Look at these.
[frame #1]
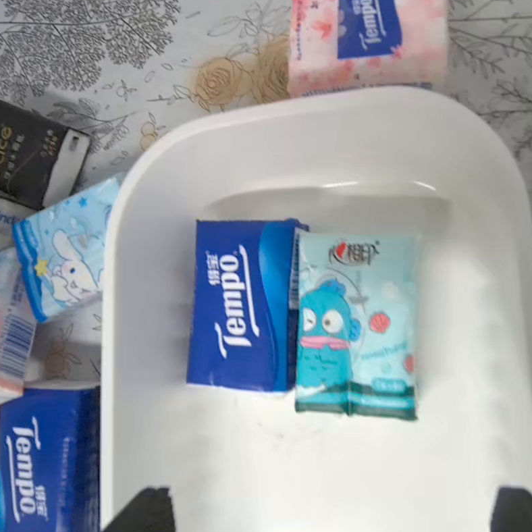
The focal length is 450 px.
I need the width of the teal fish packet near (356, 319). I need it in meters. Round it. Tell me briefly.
Maybe 0.05 metres.
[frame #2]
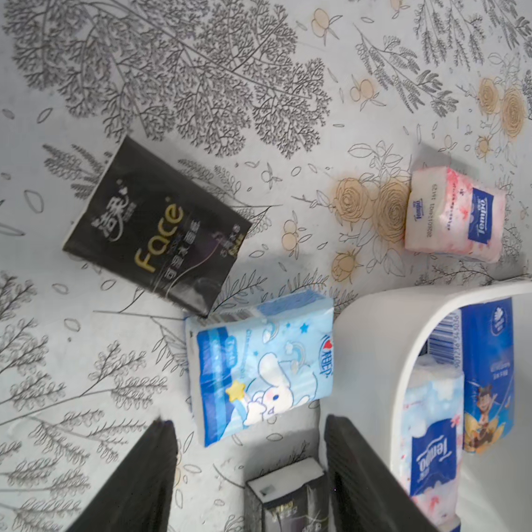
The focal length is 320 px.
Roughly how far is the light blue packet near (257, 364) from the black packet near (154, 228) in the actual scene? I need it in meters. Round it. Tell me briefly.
Around 0.07 metres.
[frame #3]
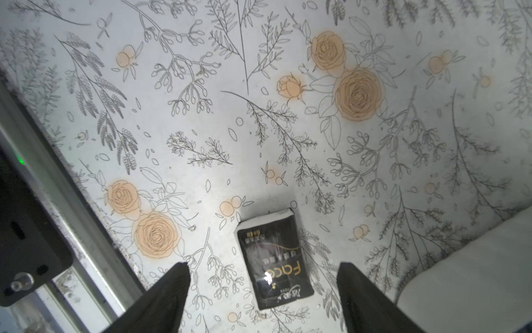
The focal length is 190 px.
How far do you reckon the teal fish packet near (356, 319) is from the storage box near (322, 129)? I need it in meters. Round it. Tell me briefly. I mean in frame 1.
Straight line: 0.07 metres.
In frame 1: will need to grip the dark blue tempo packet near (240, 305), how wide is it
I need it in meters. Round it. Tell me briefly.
Looks like 0.05 metres.
